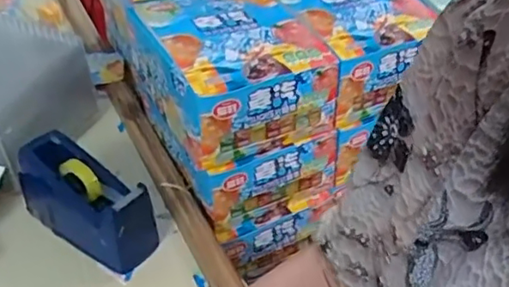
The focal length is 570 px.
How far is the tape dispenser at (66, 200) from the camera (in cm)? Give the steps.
Edges: (18, 152), (159, 243)
Actual size: about 15.8 cm
Apparent size = sqrt((159 - 18)^2 + (243 - 152)^2) = 168 px
Depth = focal length * actual size / apparent size = 570 * 15.8 / 168 = 53.6 cm
